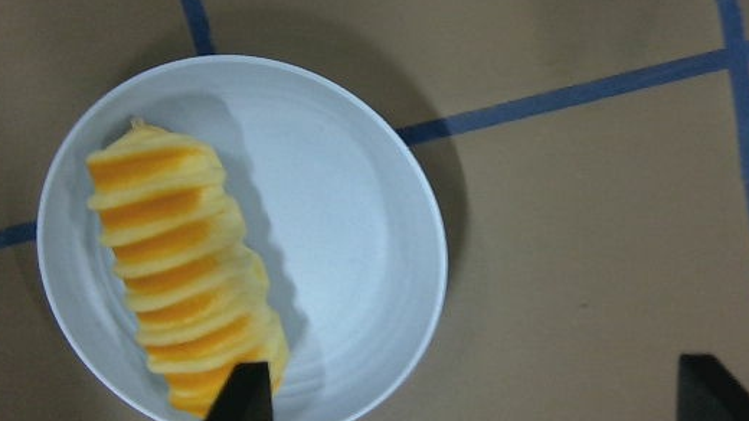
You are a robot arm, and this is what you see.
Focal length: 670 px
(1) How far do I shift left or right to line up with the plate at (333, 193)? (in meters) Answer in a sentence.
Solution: The left/right gap between the gripper fingers and the plate at (333, 193) measures 0.057 m to the left.
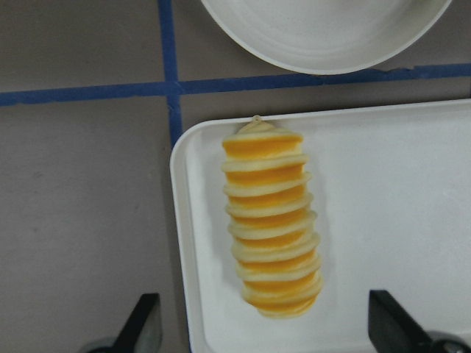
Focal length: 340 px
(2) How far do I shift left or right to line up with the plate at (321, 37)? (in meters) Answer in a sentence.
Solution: The left/right gap between the gripper fingers and the plate at (321, 37) measures 0.050 m to the right.
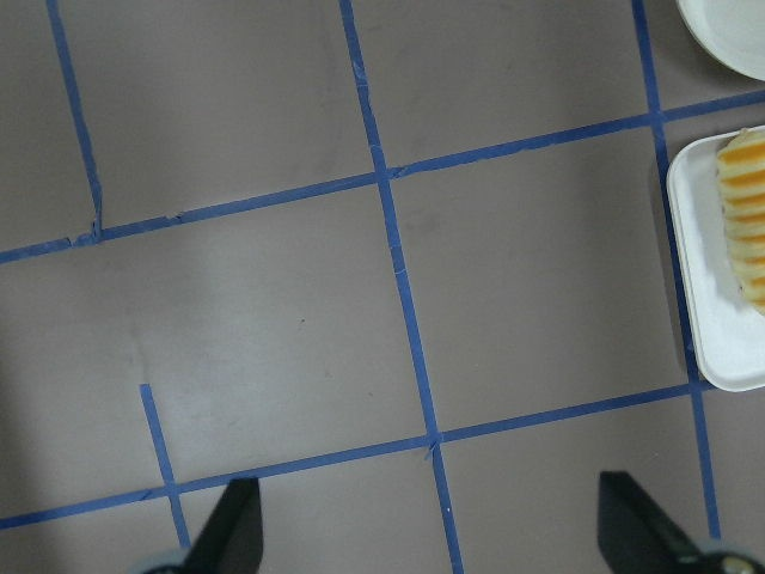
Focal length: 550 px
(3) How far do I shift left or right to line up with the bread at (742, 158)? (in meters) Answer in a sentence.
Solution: The left/right gap between the gripper fingers and the bread at (742, 158) measures 0.272 m to the right.
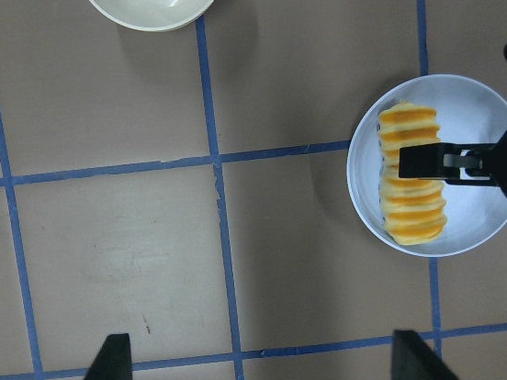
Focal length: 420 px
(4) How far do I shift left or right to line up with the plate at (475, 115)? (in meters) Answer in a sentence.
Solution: The left/right gap between the gripper fingers and the plate at (475, 115) measures 0.269 m to the right.
